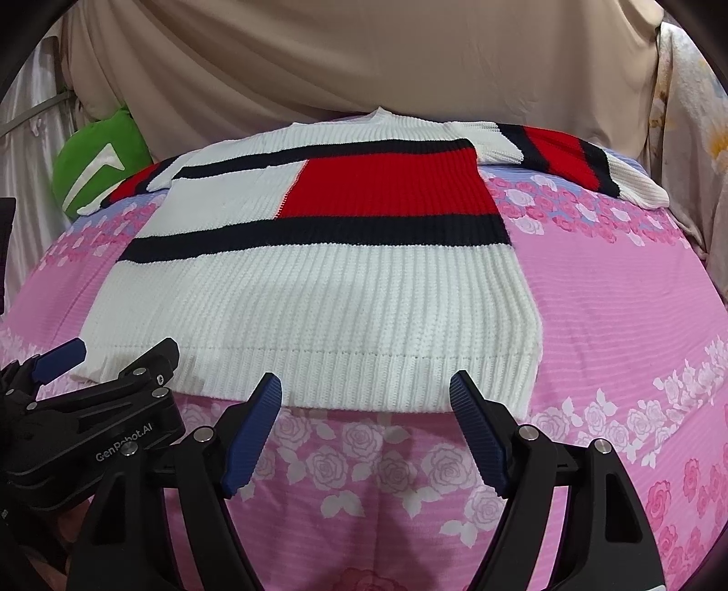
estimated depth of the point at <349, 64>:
44.0 cm
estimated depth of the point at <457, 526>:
14.8 cm
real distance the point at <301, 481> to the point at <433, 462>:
10.0 cm
